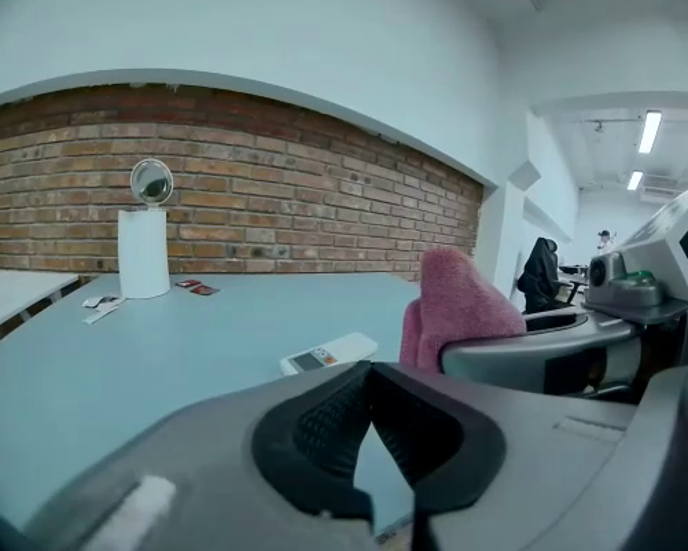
[request] what is distance of the spot at pixel 354,188 to the camera
[reply] Roughly 33.8 inches.
[request] Need the camera-distance difference: the spot at pixel 499,191 minus the spot at pixel 198,294.
[reply] Roughly 25.3 inches.
[request] Along the viewing direction, how far away is the spot at pixel 482,313?
[reply] Roughly 4.1 inches.
[request] Give me the range from the camera to the spot at pixel 451,173.
[reply] Roughly 43.0 inches.
[request] Which of the two, the spot at pixel 479,235 or the spot at pixel 227,131, is further from the camera?
[reply] The spot at pixel 479,235.
[request] how far apart the spot at pixel 499,191 and the spot at pixel 451,173
[reply] Roughly 17.1 inches.
[request] How far are the spot at pixel 482,313 and the spot at pixel 479,235 from each other?
[reply] Roughly 60.8 inches.
